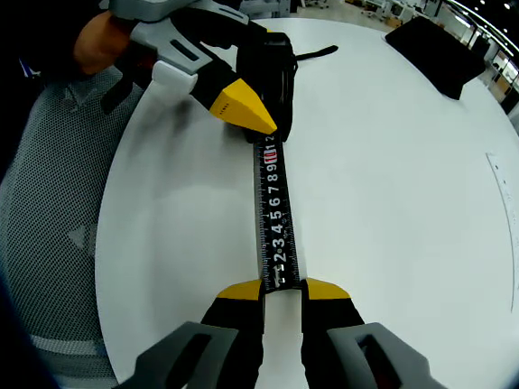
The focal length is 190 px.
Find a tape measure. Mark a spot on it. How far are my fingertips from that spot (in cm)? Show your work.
Where the fingertips would meet: at (288, 272), depth ≈ 12.5 cm
Tape measure: at (280, 272), depth ≈ 11.0 cm
Ahead = object depth − fingertip depth = 11.0 − 12.5 = -1.5 cm
Right of the fingertips ≈ -0.6 cm
Down from the fingertips ≈ -0.8 cm
Distance = √(ahead² + right² + down²) = √((-1.5)² + (-0.6)² + (-0.8)²) = 1.8 cm
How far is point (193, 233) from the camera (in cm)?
13.9
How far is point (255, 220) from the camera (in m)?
0.144
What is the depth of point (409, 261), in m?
0.130
